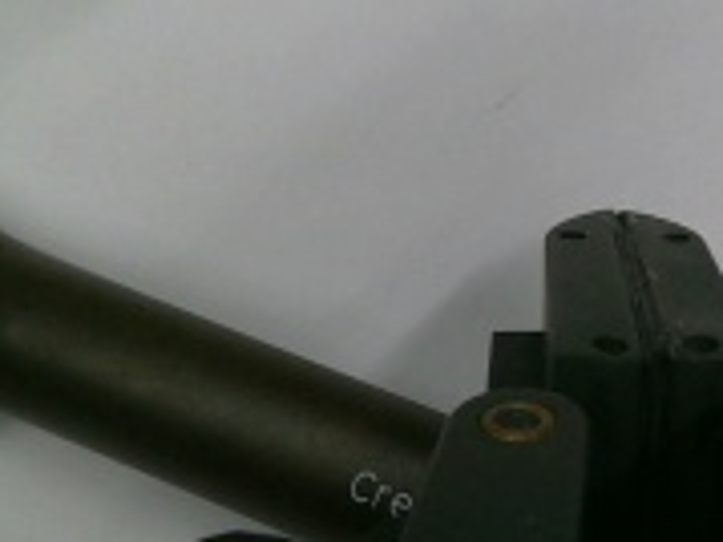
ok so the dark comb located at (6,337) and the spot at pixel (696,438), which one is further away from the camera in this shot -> dark comb located at (6,337)
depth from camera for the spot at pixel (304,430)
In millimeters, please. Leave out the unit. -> 90
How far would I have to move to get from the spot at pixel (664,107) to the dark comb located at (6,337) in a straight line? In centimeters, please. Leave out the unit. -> 8.8
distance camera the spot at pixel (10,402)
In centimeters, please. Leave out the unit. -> 11.1
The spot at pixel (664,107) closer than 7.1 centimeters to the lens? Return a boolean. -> False
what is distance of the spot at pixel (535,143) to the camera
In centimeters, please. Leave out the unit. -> 12.1
